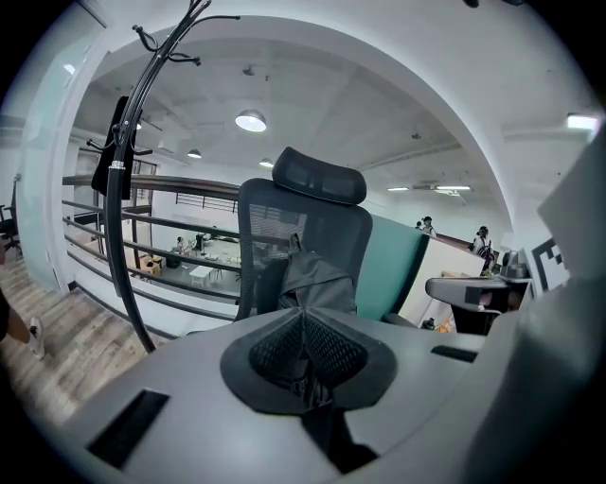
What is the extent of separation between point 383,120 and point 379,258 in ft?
11.993

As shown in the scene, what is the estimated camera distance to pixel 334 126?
3.091 metres

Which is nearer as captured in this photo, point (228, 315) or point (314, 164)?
point (314, 164)

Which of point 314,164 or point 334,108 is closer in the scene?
point 314,164

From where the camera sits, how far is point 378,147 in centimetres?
359.2

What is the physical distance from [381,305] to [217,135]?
17.569ft

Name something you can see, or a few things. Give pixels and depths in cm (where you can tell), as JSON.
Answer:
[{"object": "rack", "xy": [117, 216]}, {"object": "bag", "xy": [313, 278], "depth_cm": 34.5}]

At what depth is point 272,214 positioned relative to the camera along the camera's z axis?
43.7 cm

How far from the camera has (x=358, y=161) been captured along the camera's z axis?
183.18 inches

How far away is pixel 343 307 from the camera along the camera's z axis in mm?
336

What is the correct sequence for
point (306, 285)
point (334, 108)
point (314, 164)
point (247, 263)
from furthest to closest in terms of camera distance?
1. point (334, 108)
2. point (314, 164)
3. point (247, 263)
4. point (306, 285)

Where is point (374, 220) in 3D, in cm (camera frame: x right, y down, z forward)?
(35.2, -9.1, 64.8)

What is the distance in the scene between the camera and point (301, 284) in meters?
0.324

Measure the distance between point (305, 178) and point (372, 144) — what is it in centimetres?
449.2

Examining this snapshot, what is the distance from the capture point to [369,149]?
3.818 metres

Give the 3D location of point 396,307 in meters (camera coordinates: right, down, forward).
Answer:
(0.660, 0.481, 0.841)

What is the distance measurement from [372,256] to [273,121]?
13.557 feet

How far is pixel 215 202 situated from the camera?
5.314m
